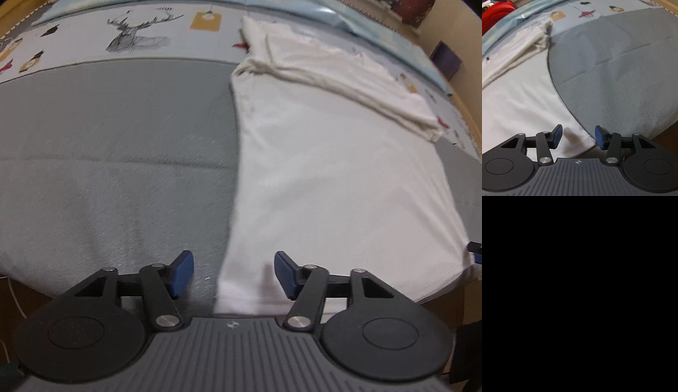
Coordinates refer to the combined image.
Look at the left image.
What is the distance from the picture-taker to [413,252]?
0.760ft

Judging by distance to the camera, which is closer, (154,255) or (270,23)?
(154,255)

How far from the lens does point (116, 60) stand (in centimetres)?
27.9

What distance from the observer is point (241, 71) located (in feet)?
0.99

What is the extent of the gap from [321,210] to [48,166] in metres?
0.32

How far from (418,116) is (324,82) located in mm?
248

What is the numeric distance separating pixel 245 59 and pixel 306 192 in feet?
0.82

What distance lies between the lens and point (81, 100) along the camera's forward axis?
236mm

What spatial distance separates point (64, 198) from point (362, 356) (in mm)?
257

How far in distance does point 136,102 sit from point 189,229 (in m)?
0.18

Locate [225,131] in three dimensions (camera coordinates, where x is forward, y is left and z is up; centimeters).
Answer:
(25.0, 1.1, 8.1)

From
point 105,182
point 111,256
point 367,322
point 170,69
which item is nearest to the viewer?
point 367,322

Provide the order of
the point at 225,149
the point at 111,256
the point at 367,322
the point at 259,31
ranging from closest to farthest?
the point at 367,322 < the point at 111,256 < the point at 225,149 < the point at 259,31

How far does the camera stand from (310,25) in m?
0.48

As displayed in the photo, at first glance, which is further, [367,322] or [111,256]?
[111,256]

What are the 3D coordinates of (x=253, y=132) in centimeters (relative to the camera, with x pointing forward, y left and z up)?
(25.2, -2.1, 8.0)

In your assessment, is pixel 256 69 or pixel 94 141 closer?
pixel 94 141

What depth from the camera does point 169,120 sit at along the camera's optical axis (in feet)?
0.80

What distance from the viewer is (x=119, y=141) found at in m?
0.22

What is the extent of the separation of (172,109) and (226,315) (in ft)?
0.76

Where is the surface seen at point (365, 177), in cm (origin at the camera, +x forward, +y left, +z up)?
(26.0, -17.1, 3.3)

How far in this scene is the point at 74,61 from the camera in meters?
0.27

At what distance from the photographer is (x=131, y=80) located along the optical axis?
0.860ft
